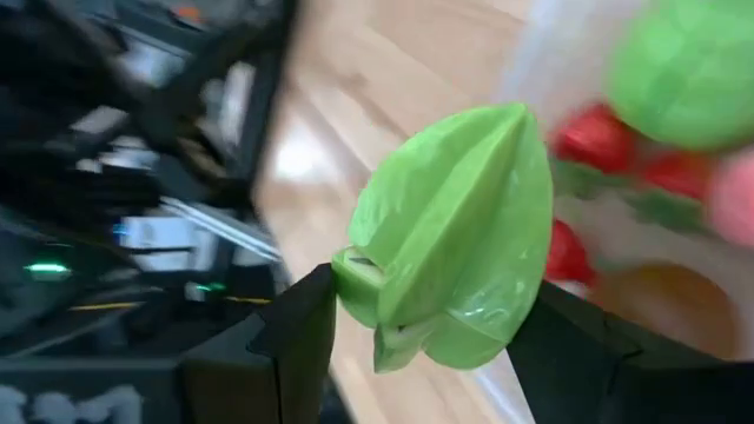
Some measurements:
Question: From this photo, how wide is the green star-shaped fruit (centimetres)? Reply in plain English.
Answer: 4 centimeters, roughly.

